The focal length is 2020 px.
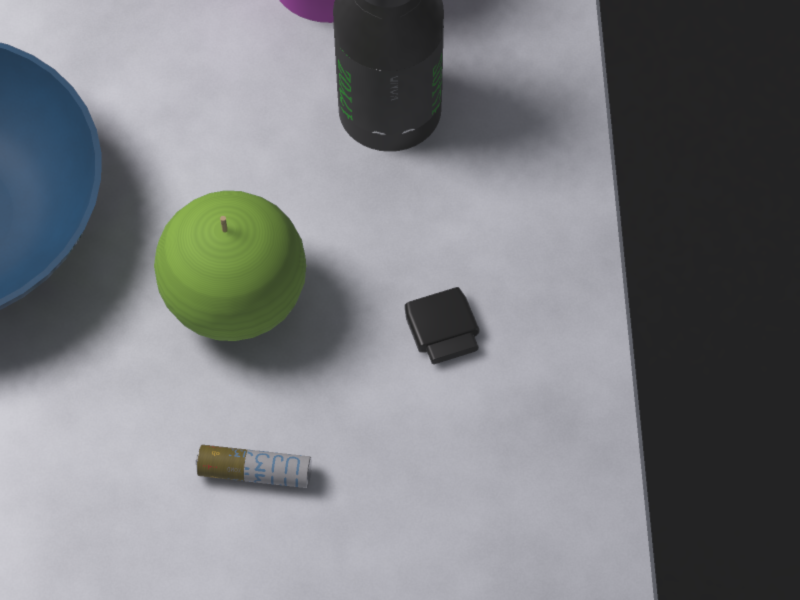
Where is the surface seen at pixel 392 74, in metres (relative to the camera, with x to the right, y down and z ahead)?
(-0.003, -0.105, 0.936)

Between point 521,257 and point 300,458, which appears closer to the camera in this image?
point 300,458

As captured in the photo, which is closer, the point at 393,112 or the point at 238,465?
the point at 238,465

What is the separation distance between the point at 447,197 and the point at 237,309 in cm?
13.7

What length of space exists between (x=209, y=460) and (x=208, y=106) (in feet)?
0.656

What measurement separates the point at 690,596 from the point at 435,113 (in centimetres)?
85.0

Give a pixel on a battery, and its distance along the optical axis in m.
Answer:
(254, 466), 0.898 m

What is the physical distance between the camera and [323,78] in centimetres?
101.5

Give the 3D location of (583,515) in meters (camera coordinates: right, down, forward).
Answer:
(0.082, 0.096, 0.900)

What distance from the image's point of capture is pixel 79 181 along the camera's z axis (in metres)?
0.959

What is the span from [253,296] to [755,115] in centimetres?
116.0

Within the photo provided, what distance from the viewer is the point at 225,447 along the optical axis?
90.4 cm

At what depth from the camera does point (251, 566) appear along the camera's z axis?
2.918 feet

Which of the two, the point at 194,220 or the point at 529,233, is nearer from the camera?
the point at 194,220

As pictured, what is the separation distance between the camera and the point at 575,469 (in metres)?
0.911

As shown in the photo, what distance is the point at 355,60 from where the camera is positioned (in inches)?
36.82

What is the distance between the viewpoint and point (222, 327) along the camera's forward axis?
906mm

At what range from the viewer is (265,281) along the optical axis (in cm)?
89.8
